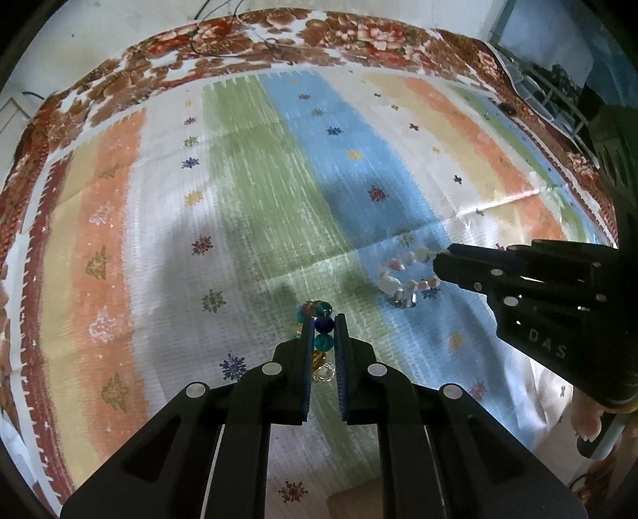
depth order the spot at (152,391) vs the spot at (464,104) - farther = The spot at (464,104).
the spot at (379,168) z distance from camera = 27.6cm.
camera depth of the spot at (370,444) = 15.8cm.
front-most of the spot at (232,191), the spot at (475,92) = The spot at (232,191).
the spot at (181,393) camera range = 6.2cm.
